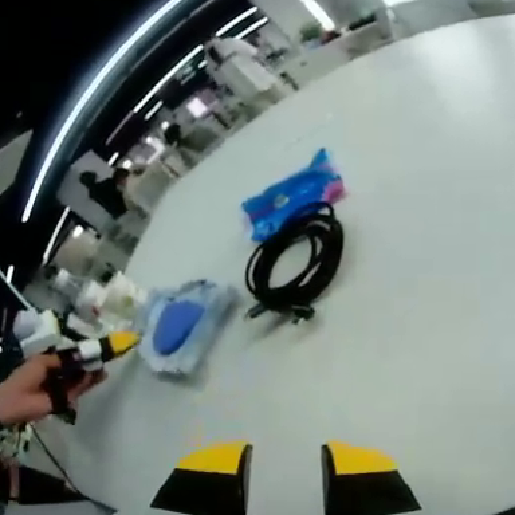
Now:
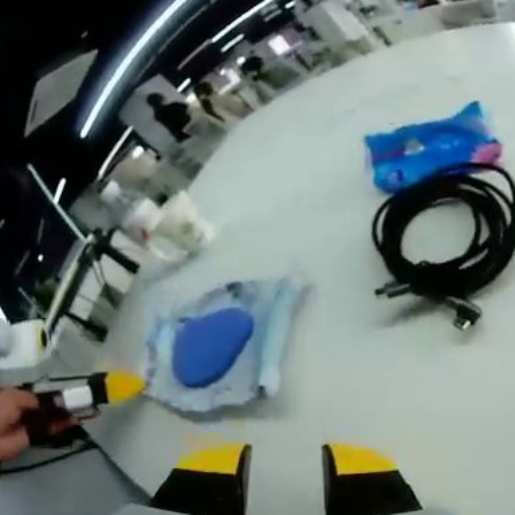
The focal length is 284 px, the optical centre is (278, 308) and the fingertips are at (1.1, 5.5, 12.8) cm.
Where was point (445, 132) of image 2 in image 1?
[306, 179]
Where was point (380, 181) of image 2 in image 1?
[257, 235]
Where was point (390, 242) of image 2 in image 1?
[260, 278]
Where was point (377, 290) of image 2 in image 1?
[245, 314]
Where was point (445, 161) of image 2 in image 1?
[297, 206]
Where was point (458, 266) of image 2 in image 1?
[297, 284]
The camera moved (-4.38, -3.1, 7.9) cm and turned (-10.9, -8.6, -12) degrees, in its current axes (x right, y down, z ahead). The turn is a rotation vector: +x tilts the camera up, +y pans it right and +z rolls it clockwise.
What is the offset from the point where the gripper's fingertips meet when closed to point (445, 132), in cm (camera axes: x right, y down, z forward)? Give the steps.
In image 1: (306, 179)
Lens distortion: too large to triangulate
Depth by eye ~ 19.0 cm
Right of the camera ~ 15.3 cm
Down from the camera ~ -16.2 cm
Offset = (right, down, depth) - fingertips = (15.3, -16.2, 19.0) - (1.1, 5.5, 12.8) = (14.2, -21.7, 6.2) cm
If I closed now, would that point be between the fingertips? no
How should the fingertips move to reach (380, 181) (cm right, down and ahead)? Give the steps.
In image 1: (257, 235)
Lens distortion: too large to triangulate
Depth by eye ~ 22.0 cm
Right of the camera ~ 8.9 cm
Down from the camera ~ -11.1 cm
Offset = (right, down, depth) - fingertips = (8.9, -11.1, 22.0) - (1.1, 5.5, 12.8) = (7.8, -16.6, 9.2) cm
If I closed now, would that point be between the fingertips? no
